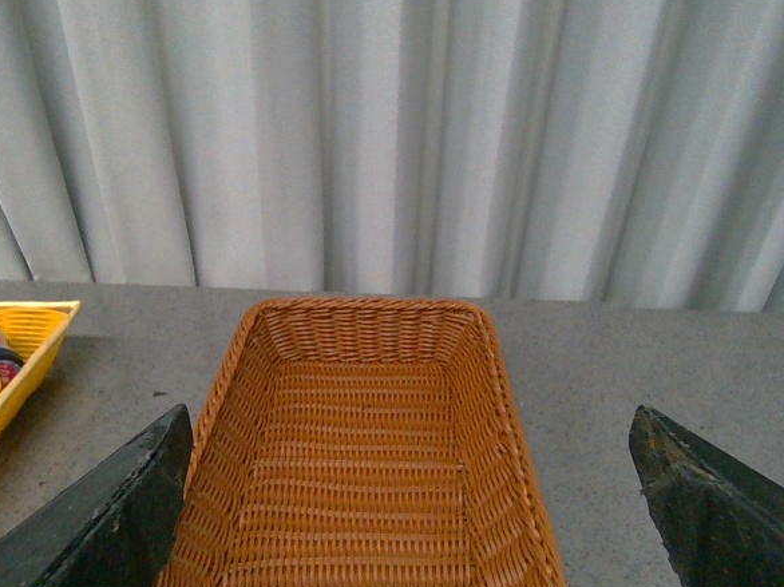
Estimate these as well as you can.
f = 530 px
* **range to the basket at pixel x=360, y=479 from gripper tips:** 34.5 centimetres
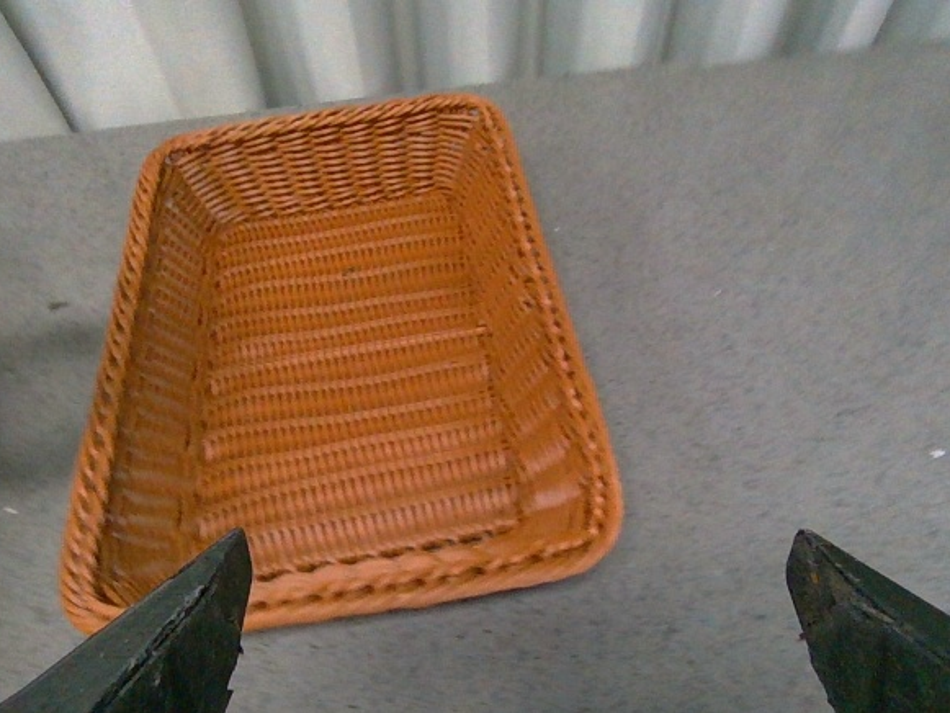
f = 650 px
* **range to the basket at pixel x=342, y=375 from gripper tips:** 30.3 centimetres
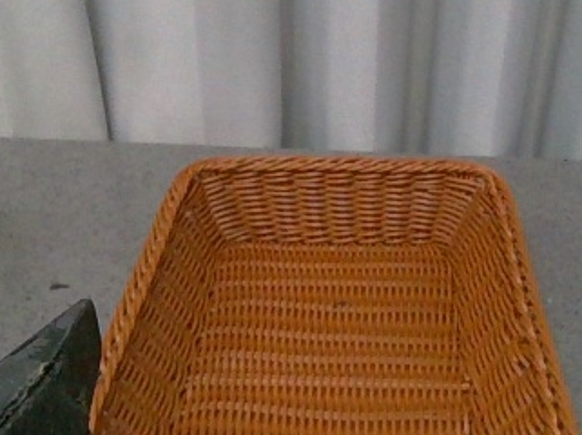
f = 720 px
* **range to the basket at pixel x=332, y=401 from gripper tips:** 34.5 centimetres
